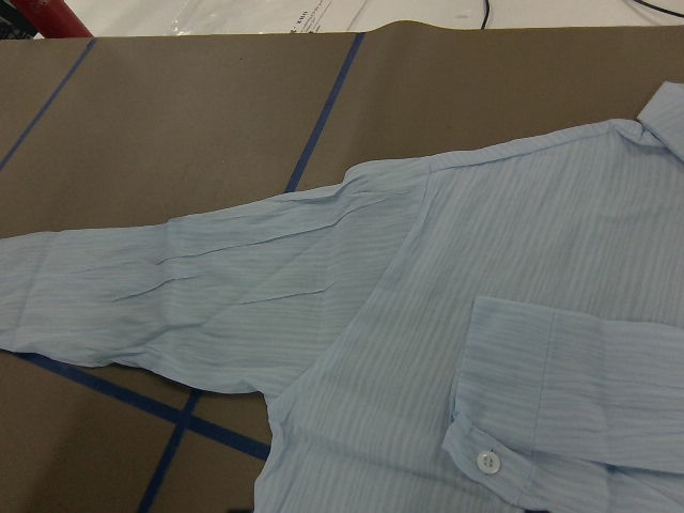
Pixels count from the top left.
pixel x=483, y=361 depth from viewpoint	307mm
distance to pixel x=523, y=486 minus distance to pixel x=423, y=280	-80mm
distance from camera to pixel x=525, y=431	281mm
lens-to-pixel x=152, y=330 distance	397mm
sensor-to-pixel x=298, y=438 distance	318mm
